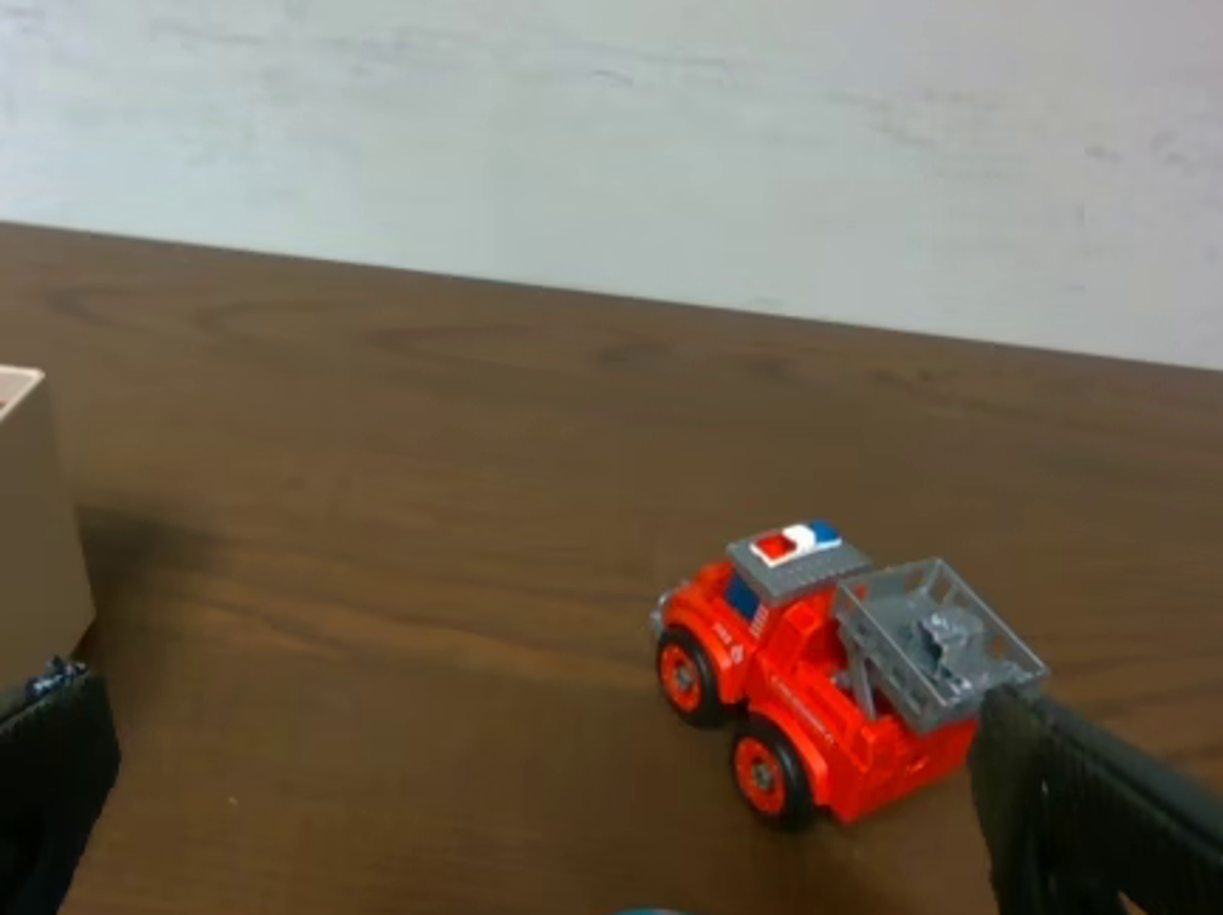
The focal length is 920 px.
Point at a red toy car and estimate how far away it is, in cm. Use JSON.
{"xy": [860, 653], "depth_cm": 25.0}
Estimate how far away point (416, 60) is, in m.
0.543
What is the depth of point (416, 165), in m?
0.574
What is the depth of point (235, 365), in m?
0.487
